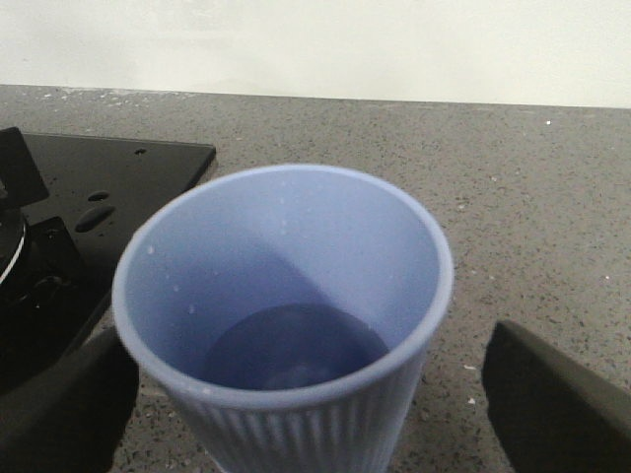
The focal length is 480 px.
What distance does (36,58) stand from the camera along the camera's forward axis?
45.4 centimetres

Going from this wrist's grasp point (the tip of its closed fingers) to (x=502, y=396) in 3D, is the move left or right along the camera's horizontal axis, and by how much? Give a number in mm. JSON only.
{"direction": "right", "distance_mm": 37}

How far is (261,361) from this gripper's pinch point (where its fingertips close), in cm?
2.7

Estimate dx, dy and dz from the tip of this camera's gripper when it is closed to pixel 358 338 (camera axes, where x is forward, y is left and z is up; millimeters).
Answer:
(17, -10, 1)

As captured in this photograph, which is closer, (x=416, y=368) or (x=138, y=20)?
(x=416, y=368)

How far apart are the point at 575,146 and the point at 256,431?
1.143 ft

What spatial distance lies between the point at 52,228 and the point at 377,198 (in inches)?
9.74

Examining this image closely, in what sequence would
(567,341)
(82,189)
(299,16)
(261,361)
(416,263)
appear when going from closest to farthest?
(416,263)
(261,361)
(567,341)
(82,189)
(299,16)

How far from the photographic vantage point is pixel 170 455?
193 millimetres

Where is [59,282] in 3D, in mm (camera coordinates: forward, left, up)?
(260, 134, -31)

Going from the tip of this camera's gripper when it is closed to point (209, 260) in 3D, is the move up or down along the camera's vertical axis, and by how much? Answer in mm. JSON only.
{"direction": "up", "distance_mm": 23}

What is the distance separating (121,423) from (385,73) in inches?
14.06

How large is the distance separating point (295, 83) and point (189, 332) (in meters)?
0.334

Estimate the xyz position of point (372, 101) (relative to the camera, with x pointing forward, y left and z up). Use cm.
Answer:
(41.4, -5.1, 10.5)

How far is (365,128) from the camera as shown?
0.380m

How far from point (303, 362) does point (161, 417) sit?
10.0 cm

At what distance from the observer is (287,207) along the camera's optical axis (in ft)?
0.422

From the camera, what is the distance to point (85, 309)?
245 millimetres

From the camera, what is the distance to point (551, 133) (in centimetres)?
36.6

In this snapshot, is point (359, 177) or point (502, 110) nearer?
point (359, 177)

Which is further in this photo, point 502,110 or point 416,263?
point 502,110

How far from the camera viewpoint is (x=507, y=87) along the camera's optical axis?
39.2 centimetres

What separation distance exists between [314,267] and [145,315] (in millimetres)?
49

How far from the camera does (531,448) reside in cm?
9.2

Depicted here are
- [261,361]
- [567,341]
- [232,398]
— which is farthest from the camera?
[567,341]

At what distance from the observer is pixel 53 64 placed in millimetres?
454

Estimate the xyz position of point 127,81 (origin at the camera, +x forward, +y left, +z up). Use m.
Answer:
(0.450, 0.170, 0.132)
